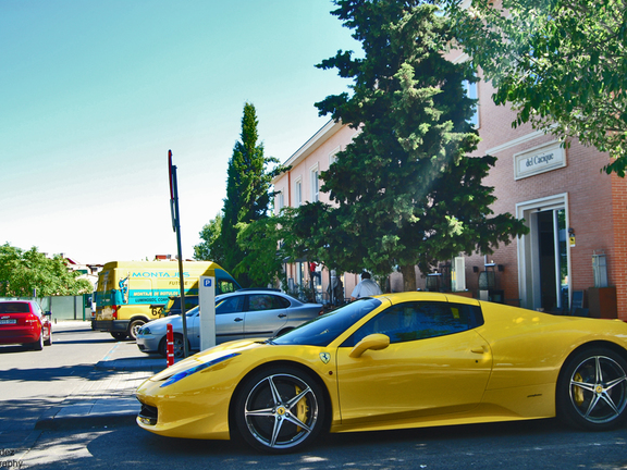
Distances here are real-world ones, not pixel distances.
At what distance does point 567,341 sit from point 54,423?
16.9ft

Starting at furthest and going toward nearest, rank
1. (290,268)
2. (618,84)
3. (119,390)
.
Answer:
(290,268)
(119,390)
(618,84)

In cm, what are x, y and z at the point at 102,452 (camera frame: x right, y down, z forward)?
(-182, 188, 504)

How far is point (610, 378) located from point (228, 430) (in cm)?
352

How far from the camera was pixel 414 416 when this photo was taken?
4934 millimetres

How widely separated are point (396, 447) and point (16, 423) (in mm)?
4304

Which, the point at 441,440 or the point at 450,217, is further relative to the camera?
the point at 450,217

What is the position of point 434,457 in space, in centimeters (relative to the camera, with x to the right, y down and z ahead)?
(97, 177, 462)

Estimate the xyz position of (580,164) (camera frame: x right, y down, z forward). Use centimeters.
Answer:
(676, -178, 1466)

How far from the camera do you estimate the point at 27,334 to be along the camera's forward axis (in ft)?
52.8

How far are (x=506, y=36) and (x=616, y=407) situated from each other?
629 cm

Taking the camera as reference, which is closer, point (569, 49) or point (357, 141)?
point (569, 49)

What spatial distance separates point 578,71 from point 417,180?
16.3 ft

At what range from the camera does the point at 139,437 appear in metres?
5.51

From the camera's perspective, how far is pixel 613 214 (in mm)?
13606

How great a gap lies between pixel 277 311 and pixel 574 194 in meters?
8.30

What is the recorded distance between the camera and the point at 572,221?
1505 centimetres

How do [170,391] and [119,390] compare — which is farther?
[119,390]

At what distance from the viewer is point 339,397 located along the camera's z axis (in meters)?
4.81

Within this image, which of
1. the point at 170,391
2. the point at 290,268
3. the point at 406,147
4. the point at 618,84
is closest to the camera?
the point at 170,391

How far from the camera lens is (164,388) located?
15.9 feet

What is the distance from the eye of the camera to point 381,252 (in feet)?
39.1

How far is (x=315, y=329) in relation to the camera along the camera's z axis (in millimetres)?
5430
